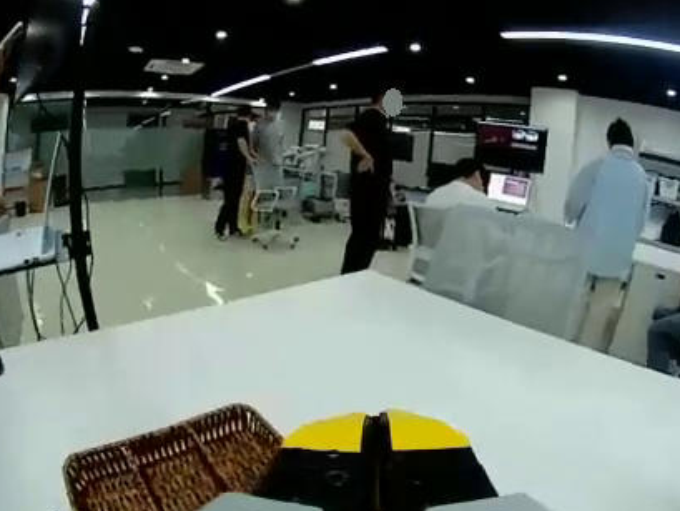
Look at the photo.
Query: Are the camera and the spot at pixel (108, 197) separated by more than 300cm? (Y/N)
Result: Y
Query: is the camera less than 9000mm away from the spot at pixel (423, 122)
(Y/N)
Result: Y
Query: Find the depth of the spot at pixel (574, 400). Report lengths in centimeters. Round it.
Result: 46cm
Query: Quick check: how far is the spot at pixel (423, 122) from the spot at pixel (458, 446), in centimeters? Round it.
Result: 618cm
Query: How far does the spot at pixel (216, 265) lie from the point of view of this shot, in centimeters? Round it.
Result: 335cm
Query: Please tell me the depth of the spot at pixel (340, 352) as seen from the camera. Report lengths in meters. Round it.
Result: 0.63m
